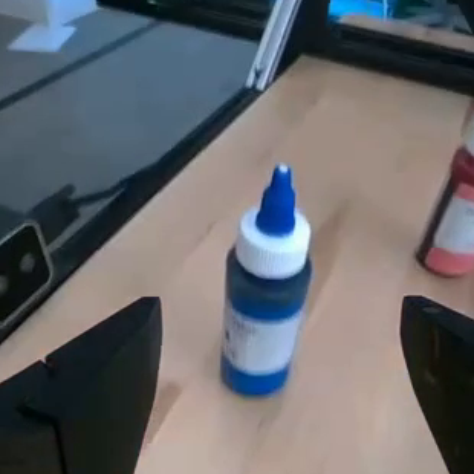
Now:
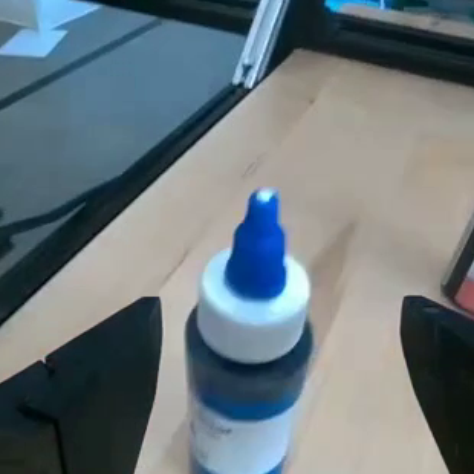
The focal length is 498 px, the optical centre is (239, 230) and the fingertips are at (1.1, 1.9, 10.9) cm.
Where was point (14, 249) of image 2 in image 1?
[79, 219]
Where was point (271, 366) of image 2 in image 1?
[283, 283]
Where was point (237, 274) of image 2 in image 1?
[264, 219]
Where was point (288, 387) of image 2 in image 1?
[294, 298]
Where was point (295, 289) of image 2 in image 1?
[301, 232]
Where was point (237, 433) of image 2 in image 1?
[259, 334]
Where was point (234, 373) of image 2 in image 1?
[258, 286]
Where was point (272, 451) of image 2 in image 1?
[282, 353]
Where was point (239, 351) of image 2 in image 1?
[262, 269]
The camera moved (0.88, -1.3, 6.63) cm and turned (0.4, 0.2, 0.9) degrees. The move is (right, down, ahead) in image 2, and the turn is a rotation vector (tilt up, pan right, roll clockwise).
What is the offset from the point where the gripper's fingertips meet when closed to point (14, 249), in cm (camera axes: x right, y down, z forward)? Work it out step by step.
In image 1: (79, 219)
Lens distortion: small
Corrected for the turn = (79, 219) rotated by (-0.4, -0.2, -0.9) degrees = (77, 225)
Disparity in x = 77 - 14 = 63 px
Pixels from centre = 77 - 239 = -162 px
Depth = (focal length * move right - pixels from centre * move ahead) / disparity = (498 * 0.88 - (-162) * 6.63) / 63 = (438.24 - (-1074.06)) / 63 = 1512.3 / 63 = 24.0 cm
Right of the camera = (x - centre x) * depth / focal length = (14 - 239) * 24.0 / 498 = -10.8 cm
Down from the camera = (y - centre y) * depth / focal length = (249 - 230) * 24.0 / 498 = 0.9 cm
Offset = (right, down, depth) - fingertips = (-10.8, 0.9, 24.0) - (1.1, 1.9, 10.9) = (-11.9, -1.0, 13.1) cm
Would the fingertips close on that exact spot? no
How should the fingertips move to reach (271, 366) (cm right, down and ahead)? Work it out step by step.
In image 1: (283, 283)
Lens distortion: small
Corrected for the turn = (283, 283) rotated by (-0.4, -0.2, -0.9) degrees = (282, 286)
Disparity in y = 286 - 366 = -80 px
Pixels from centre = 286 - 230 = 56 px
Depth = (focal length * move down - pixels from centre * move ahead) / disparity = (498 * (-1.3) - 56 * 6.63) / (-80) = (-647.4 - 371.28) / (-80) = -1018.68 / (-80) = 12.7 cm
Right of the camera = (x - centre x) * depth / focal length = (271 - 239) * 12.7 / 498 = 0.8 cm
Down from the camera = (y - centre y) * depth / focal length = (366 - 230) * 12.7 / 498 = 3.5 cm
Offset = (right, down, depth) - fingertips = (0.8, 3.5, 12.7) - (1.1, 1.9, 10.9) = (-0.3, 1.6, 1.8) cm
Would the fingertips close on that exact spot? no
